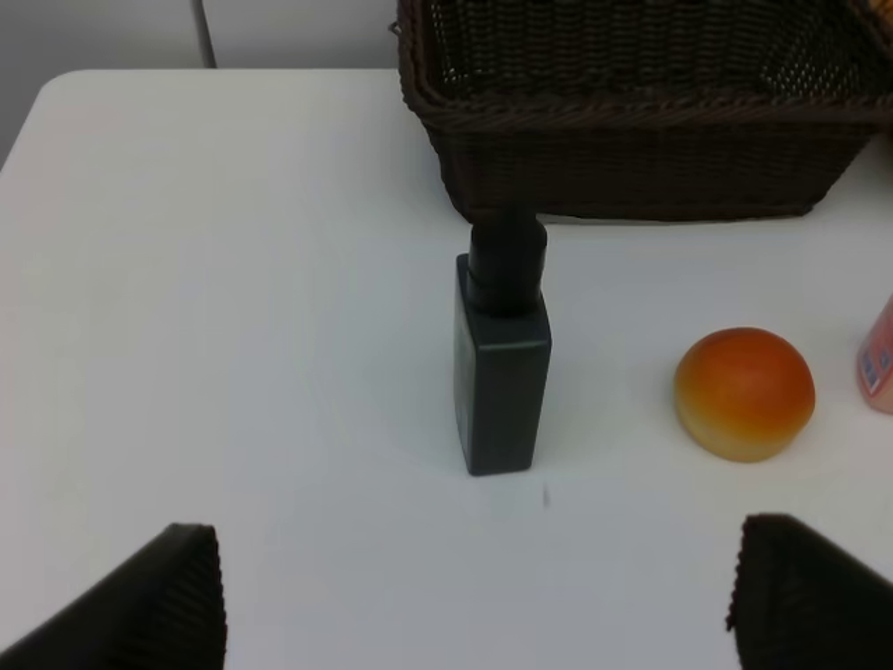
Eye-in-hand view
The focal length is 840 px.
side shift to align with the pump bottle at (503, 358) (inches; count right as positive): +0.7
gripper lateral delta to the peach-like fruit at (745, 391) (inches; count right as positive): +5.5
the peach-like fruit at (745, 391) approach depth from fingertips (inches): 10.4
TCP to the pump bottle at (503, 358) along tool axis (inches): 8.3
